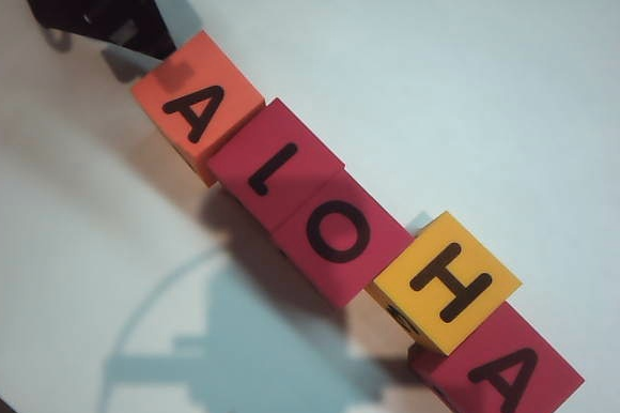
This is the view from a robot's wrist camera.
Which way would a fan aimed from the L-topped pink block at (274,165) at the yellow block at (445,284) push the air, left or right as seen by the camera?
right

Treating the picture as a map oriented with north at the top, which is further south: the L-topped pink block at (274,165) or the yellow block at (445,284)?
the yellow block

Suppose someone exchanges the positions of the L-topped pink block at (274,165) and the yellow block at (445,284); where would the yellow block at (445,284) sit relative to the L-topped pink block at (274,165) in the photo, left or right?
left

